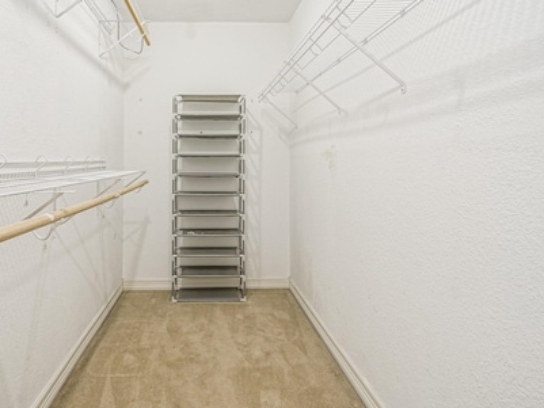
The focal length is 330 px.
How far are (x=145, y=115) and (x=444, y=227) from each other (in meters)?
2.38

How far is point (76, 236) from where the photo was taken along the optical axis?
1644 millimetres

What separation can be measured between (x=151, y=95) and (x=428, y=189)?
7.59 feet

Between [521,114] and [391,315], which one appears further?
[391,315]

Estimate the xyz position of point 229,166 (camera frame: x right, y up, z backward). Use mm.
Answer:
(-394, 339, -2830)

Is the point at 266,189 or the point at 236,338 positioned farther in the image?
the point at 266,189

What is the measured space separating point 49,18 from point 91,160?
800mm

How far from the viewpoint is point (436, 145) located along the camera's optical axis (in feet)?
3.76

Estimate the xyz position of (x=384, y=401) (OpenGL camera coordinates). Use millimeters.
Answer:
(424, -793, -1503)

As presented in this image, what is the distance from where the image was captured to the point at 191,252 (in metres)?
2.72

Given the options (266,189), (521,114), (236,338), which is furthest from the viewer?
(266,189)

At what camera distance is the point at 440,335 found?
116 cm

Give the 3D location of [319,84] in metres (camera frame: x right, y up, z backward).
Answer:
(0.27, 0.75, -2.09)

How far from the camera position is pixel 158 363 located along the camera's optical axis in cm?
176

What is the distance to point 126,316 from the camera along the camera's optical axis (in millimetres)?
2273

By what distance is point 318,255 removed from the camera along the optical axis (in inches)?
90.3

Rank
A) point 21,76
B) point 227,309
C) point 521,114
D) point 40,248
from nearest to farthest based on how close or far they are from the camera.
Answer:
point 521,114 → point 21,76 → point 40,248 → point 227,309

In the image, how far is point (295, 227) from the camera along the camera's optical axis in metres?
2.88

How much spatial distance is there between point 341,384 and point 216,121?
2081mm

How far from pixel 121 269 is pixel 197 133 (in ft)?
4.43

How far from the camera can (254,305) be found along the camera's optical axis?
2639mm

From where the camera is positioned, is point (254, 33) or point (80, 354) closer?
point (80, 354)

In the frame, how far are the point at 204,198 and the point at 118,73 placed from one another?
1.27 metres
